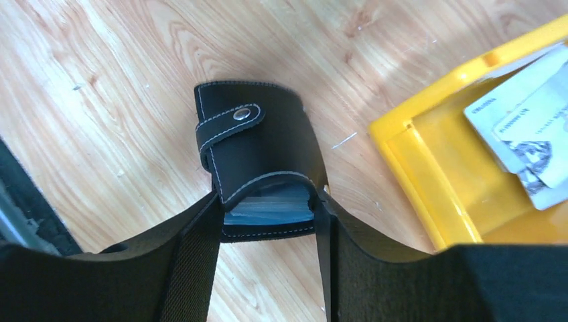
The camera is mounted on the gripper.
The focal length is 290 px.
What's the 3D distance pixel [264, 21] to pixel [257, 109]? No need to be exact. roughly 12 cm
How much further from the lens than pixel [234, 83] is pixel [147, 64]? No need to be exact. roughly 5 cm
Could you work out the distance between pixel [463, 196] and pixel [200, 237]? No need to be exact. roughly 20 cm
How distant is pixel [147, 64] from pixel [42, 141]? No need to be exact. roughly 11 cm
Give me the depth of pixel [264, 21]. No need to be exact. roughly 23 cm
